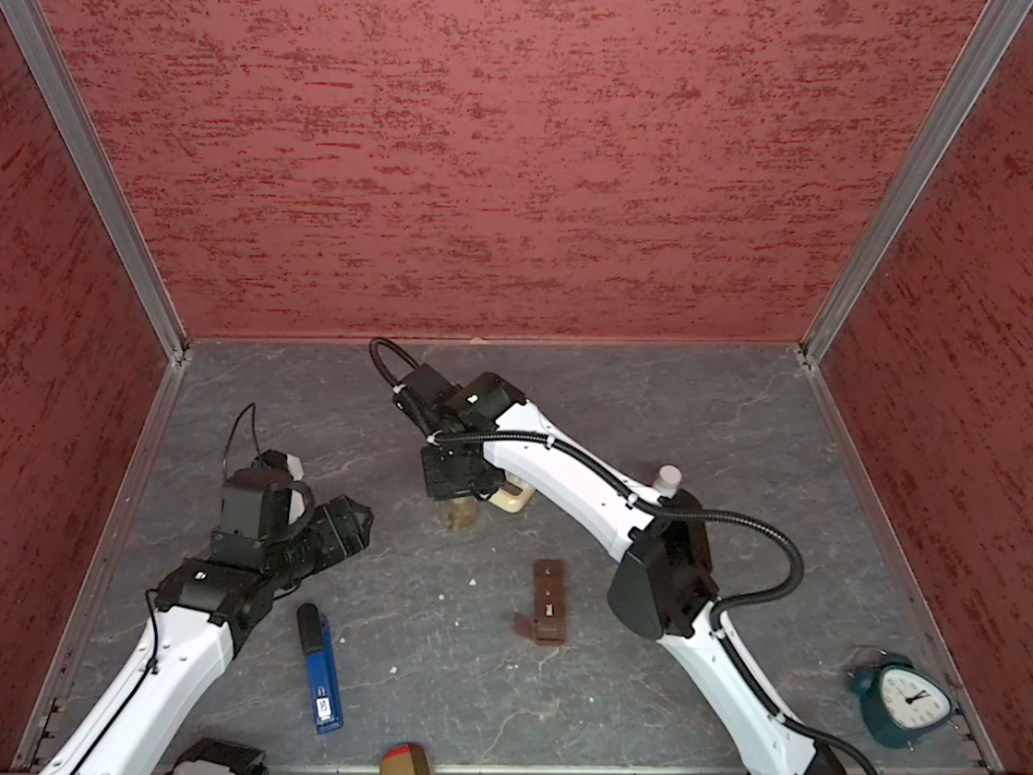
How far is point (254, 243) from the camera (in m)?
1.107
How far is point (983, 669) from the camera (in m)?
0.875
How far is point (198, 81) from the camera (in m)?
0.899
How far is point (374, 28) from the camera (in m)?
0.836
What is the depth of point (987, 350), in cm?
86.4
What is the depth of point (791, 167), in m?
0.991
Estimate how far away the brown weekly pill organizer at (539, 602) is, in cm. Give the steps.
Real size: about 11.4 cm
Edge pixels: (539, 560), (539, 645)
Size in the image = 645 - 560 = 85 px
Focal length: about 670 px
Depth = focal length * real size / size in the image = 670 * 11.4 / 85 = 89.9 cm
